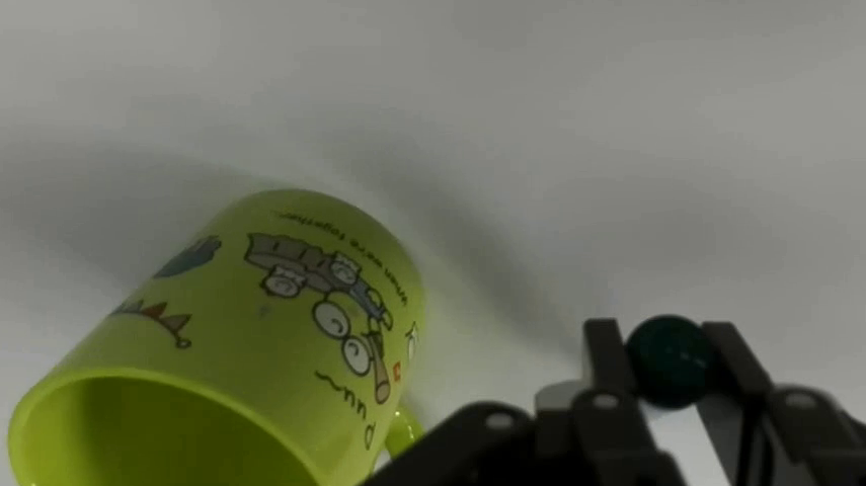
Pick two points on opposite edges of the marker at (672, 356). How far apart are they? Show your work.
Real span ≈ 2.0 cm
Endpoints: (656, 316), (691, 404)
Span in pixels = √((691 - 656)² + (404 - 316)²) = 95 px
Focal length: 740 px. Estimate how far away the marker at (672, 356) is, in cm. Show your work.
Depth = focal length · real span / span in pixels = 740 · 2.0 / 95 = 15.6 cm
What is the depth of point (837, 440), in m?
0.116
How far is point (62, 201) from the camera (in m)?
0.251
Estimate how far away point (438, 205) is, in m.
0.236
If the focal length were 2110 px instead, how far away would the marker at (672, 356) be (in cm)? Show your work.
Depth = focal length · real span / span in pixels = 2110 · 2.0 / 95 = 44.4 cm
